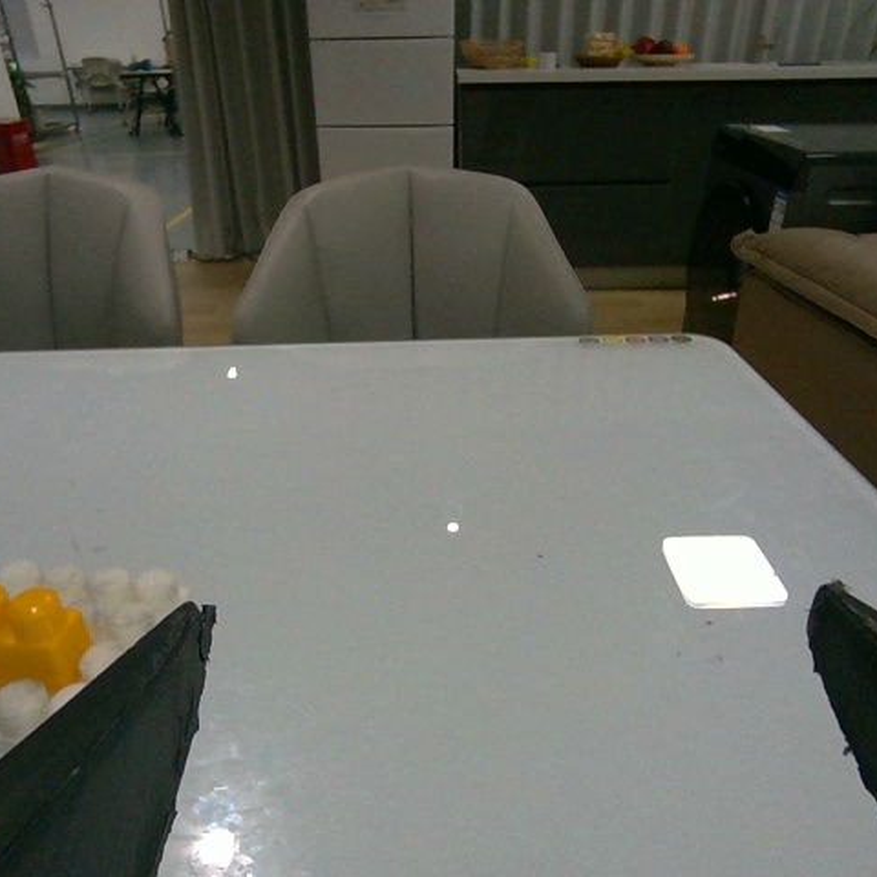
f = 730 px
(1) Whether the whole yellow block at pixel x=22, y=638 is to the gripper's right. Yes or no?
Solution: no
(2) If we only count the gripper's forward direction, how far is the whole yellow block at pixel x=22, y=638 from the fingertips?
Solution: 8.2 in
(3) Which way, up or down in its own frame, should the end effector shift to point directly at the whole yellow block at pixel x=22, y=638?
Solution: down
